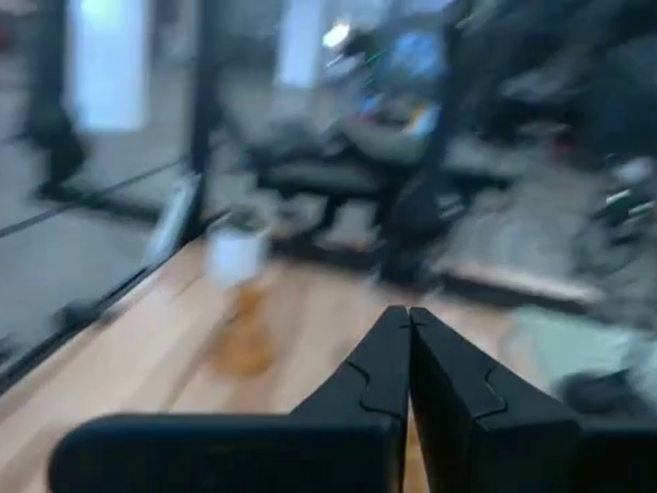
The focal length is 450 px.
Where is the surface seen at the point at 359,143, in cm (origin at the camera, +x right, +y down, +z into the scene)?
(8.2, -26.9, 116.5)

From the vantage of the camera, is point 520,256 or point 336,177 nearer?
point 336,177

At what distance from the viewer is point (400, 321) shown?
9.3cm

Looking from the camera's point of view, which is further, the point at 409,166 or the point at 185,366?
the point at 409,166

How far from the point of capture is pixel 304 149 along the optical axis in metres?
1.10

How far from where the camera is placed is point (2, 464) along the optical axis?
1.156ft

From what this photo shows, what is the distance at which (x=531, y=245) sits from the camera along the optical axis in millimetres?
3474

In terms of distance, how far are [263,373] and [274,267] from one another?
24.8cm

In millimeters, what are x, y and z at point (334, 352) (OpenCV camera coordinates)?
(8, 129, 545)

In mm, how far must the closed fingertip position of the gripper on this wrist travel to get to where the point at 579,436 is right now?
74

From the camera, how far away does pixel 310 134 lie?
124.4 centimetres

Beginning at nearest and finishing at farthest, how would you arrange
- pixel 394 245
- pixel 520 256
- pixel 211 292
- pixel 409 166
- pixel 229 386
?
pixel 229 386 < pixel 211 292 < pixel 394 245 < pixel 409 166 < pixel 520 256

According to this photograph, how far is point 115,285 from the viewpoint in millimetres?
594

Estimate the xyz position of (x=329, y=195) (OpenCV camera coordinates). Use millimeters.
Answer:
(4, -117, 1024)

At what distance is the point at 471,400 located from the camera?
61 mm

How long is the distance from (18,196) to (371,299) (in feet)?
8.50

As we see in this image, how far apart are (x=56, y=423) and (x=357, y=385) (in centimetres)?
42.0

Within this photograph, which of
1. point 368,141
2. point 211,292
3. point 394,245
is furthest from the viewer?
point 368,141

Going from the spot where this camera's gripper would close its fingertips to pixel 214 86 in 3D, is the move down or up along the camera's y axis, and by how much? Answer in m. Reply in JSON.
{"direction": "up", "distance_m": 0.250}

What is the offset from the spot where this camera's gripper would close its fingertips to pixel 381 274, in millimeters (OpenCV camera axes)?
(66, 26, 608)

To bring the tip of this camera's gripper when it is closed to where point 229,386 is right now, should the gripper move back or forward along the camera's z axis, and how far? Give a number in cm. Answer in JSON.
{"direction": "forward", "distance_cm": 35.6}

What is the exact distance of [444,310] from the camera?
687 millimetres

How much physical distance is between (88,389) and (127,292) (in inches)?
6.86

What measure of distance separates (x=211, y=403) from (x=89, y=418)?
0.334 feet

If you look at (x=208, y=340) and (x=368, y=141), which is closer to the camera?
(x=208, y=340)

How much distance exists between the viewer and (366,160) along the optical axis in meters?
1.14

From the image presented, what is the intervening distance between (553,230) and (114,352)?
13.261 feet
